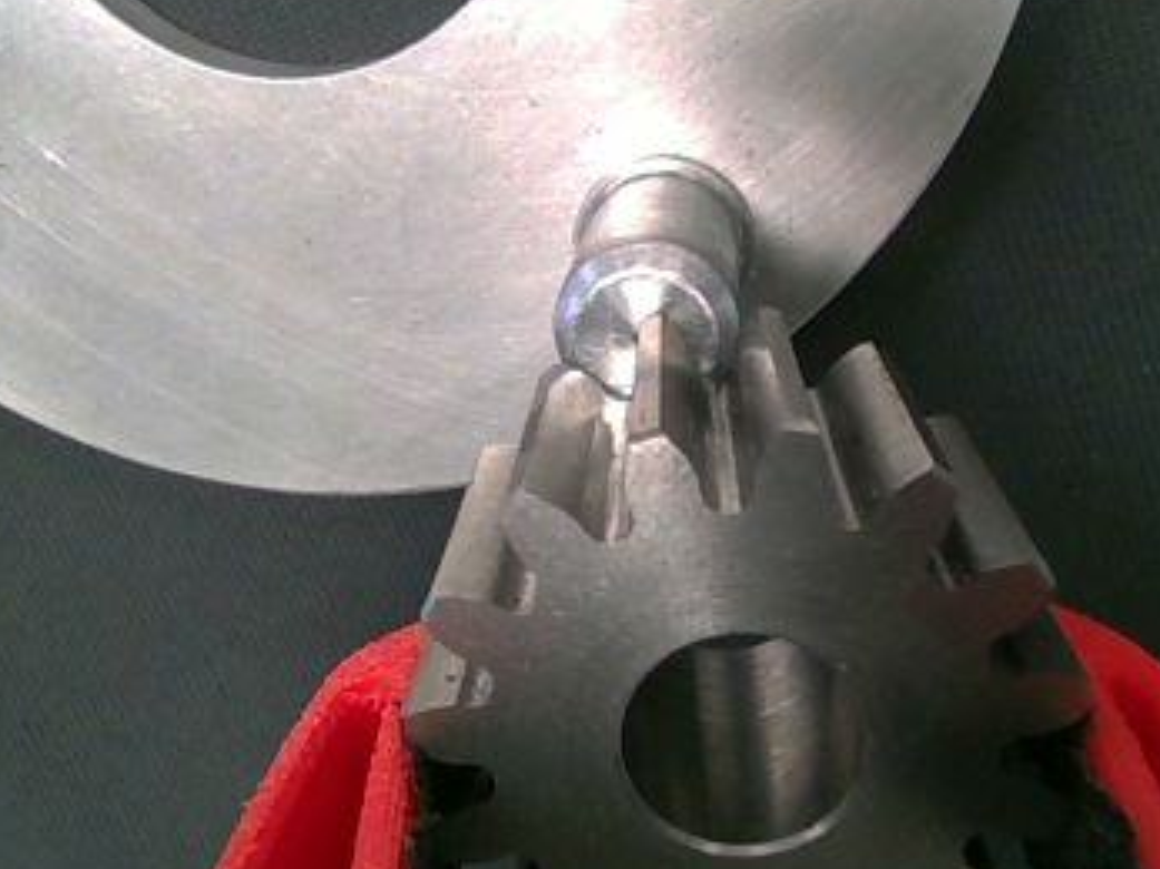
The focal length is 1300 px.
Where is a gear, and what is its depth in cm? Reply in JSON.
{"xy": [810, 767], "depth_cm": 8.1}
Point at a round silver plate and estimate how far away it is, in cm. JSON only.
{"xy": [275, 275], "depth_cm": 12.5}
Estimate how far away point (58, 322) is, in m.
0.129
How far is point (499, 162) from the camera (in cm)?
11.9
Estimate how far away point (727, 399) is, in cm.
8.9
